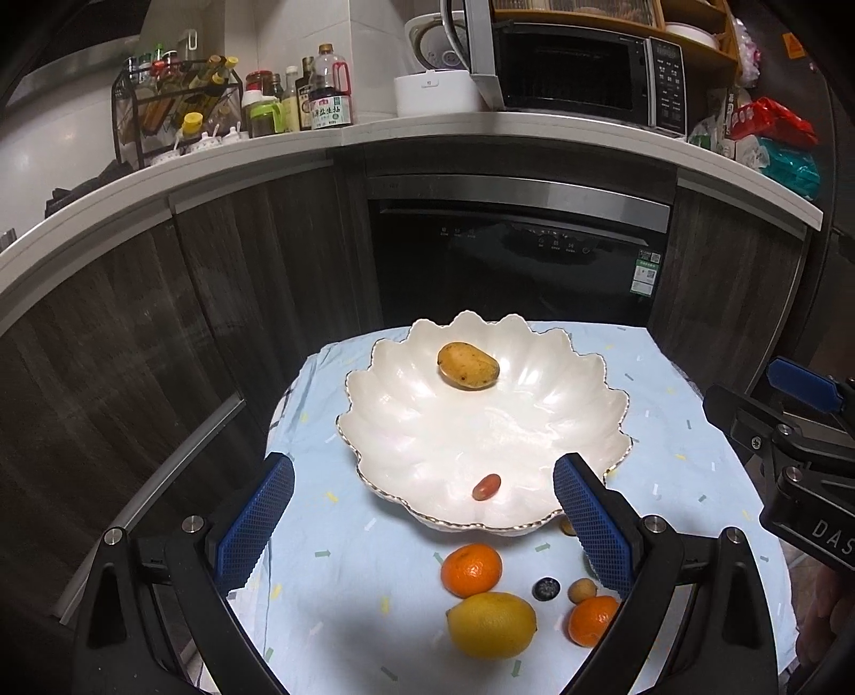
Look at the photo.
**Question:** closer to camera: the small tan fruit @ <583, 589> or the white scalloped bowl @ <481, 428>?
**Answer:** The small tan fruit

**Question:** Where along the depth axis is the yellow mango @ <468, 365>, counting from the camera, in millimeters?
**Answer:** 374 millimeters

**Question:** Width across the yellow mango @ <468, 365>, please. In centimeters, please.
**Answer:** 5.2 centimeters

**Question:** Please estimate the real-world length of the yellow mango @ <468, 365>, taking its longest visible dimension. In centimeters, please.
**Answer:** 7.6 centimeters

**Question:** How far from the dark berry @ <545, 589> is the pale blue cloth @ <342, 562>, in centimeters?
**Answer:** 16.9 centimeters

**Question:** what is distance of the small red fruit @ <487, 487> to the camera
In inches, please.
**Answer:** 10.7 inches

